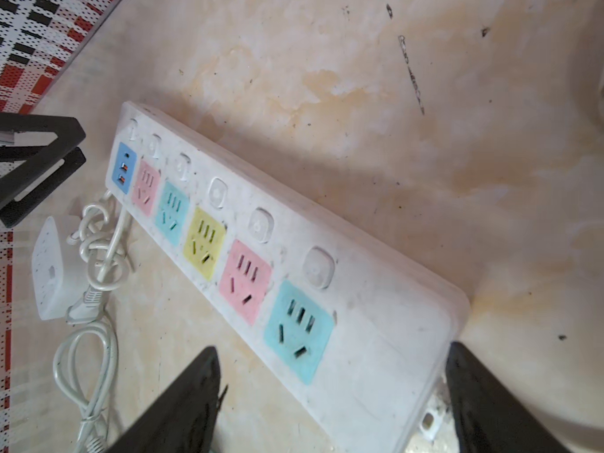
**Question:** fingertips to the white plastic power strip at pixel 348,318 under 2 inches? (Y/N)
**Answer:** Y

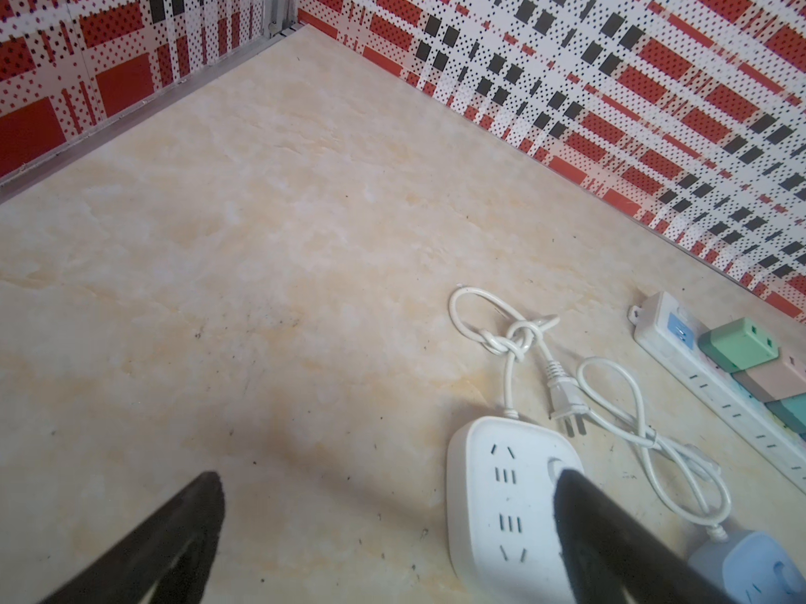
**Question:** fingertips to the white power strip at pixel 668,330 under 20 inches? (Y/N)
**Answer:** Y

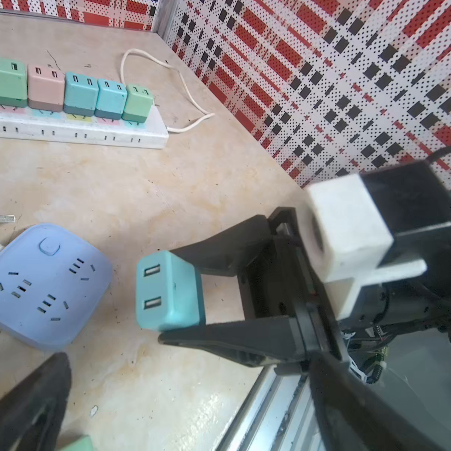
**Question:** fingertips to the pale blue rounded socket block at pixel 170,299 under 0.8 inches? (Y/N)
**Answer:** N

